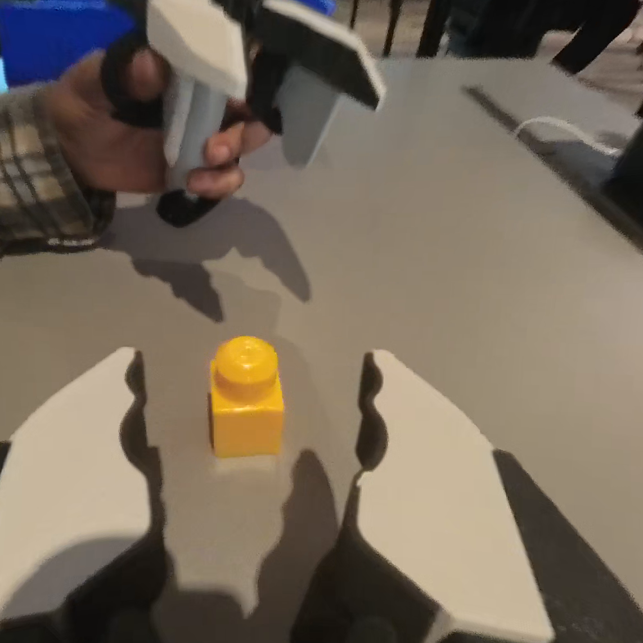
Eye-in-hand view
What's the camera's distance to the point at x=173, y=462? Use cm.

I'd estimate 20.4 centimetres.

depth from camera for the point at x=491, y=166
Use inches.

19.5 inches from the camera.

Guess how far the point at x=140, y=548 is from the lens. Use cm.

It's 6.2 centimetres away.

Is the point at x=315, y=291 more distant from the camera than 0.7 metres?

No

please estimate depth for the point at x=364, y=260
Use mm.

It's roughly 351 millimetres from the lens.

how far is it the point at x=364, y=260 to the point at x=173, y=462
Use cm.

The distance is about 20.9 centimetres.

